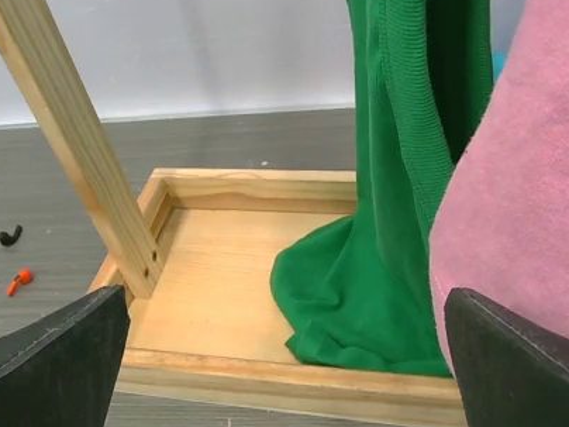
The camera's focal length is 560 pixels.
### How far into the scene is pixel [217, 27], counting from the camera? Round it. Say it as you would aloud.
seventy centimetres

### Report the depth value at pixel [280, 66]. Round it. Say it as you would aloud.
seventy-three centimetres

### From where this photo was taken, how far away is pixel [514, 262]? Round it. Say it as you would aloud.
sixteen centimetres

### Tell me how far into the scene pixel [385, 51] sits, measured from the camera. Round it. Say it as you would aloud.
twenty-one centimetres

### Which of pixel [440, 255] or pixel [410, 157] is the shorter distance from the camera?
pixel [440, 255]

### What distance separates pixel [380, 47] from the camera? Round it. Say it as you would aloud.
twenty-one centimetres

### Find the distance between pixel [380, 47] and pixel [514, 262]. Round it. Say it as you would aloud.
ten centimetres

